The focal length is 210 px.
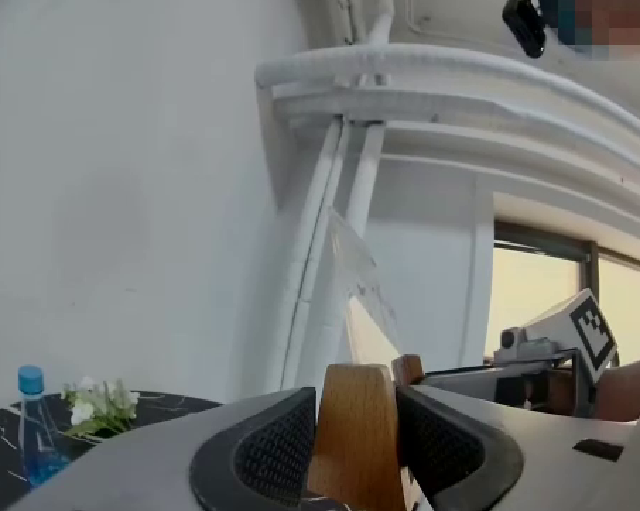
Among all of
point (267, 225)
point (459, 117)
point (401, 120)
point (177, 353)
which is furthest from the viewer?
point (267, 225)

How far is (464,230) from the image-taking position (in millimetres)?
877

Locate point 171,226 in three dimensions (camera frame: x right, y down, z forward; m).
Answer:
(-0.478, -0.103, 0.638)

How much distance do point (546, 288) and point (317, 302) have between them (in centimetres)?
135.0

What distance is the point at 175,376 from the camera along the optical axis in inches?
25.01

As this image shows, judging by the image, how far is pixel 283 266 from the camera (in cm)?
109.9

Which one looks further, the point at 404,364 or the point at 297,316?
the point at 297,316

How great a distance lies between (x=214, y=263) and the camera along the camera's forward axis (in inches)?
32.34

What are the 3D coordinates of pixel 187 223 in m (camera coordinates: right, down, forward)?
(-0.455, -0.117, 0.693)

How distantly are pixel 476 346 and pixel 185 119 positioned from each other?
1397 millimetres

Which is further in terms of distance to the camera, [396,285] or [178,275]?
[396,285]

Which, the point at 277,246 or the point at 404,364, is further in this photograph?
the point at 277,246

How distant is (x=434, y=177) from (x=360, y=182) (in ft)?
1.482

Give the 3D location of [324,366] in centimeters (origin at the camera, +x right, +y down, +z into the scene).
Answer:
(0.8, 39.1, 69.3)

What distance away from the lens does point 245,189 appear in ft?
3.094

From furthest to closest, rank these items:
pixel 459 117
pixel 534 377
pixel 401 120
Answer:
1. pixel 401 120
2. pixel 459 117
3. pixel 534 377

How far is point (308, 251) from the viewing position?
0.841 meters

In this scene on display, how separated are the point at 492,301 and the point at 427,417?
1.292 metres

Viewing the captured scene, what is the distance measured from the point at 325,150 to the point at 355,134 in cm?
18.0

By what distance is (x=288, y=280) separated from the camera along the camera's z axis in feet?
2.710

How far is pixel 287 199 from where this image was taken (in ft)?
3.964

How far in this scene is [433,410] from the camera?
0.194 ft

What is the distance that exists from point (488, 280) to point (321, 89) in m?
1.181
